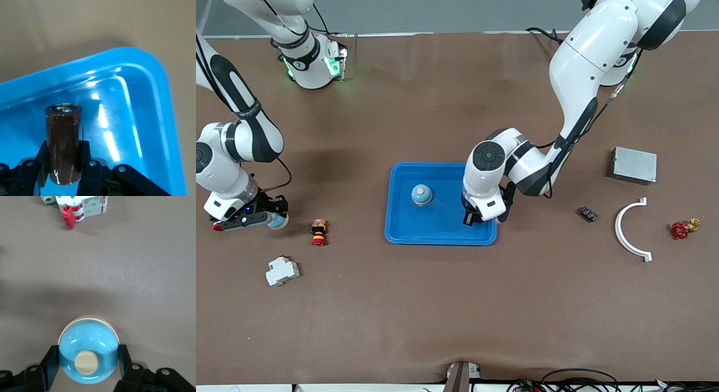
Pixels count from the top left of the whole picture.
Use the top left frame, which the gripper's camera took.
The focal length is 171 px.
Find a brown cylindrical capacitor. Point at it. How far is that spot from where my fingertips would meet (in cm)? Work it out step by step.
Where the fingertips would meet: pixel (65, 156), depth ~ 16.4 cm
Brown cylindrical capacitor: pixel (63, 139), depth ~ 12.8 cm
Forward = object depth - fingertip depth = 12.8 - 16.4 = -3.6 cm
Right of the fingertips ~ 0.1 cm
Down from the fingertips ~ -2.7 cm
Total distance = sqrt(forward**2 + right**2 + down**2) = sqrt((-3.6)**2 + 0.1**2 + (-2.7)**2) = 4.5 cm
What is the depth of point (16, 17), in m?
0.138
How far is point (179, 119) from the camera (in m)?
0.171
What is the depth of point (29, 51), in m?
0.145
